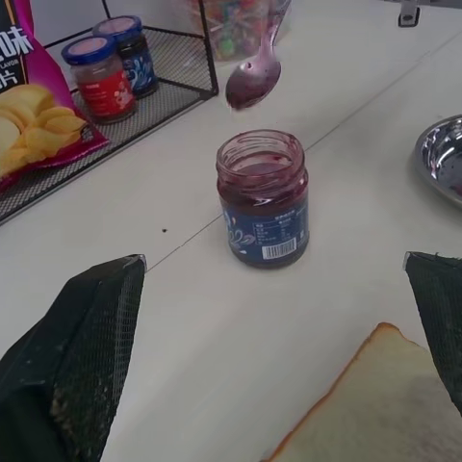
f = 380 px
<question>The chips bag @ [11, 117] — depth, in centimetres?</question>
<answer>32.1 centimetres.</answer>
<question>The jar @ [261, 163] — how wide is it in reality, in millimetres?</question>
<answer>53 millimetres.</answer>
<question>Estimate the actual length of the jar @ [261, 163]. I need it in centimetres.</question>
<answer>8.9 centimetres.</answer>
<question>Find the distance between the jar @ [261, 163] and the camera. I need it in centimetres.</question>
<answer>22.5 centimetres.</answer>
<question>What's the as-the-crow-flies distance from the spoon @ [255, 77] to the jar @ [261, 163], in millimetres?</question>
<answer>47 millimetres.</answer>
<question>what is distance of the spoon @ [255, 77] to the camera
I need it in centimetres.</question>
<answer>20.6 centimetres.</answer>
